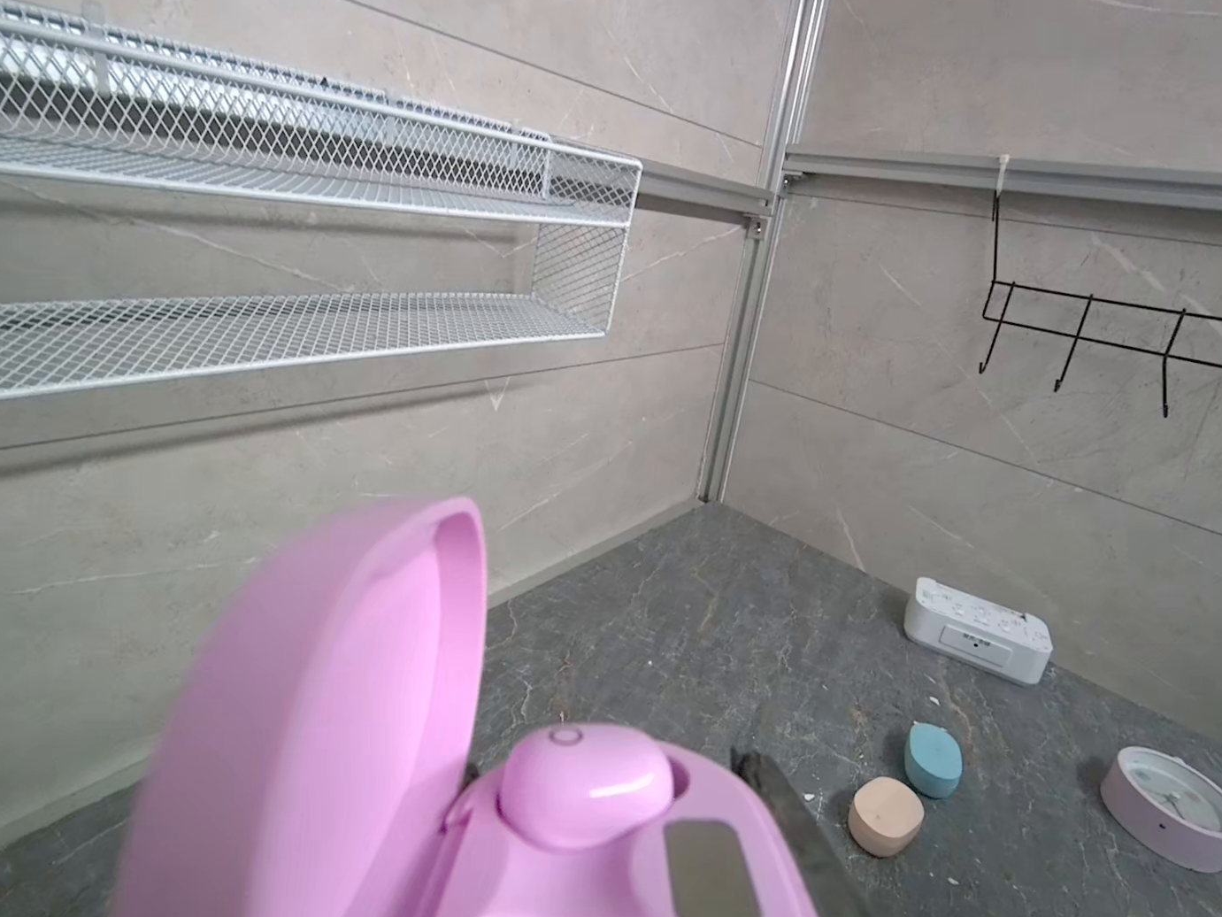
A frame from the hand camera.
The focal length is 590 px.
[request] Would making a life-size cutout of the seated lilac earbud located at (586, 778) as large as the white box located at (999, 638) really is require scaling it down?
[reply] No.
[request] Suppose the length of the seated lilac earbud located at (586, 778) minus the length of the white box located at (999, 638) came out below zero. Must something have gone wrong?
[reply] No.
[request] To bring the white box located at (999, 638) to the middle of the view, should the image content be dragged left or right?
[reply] Left.
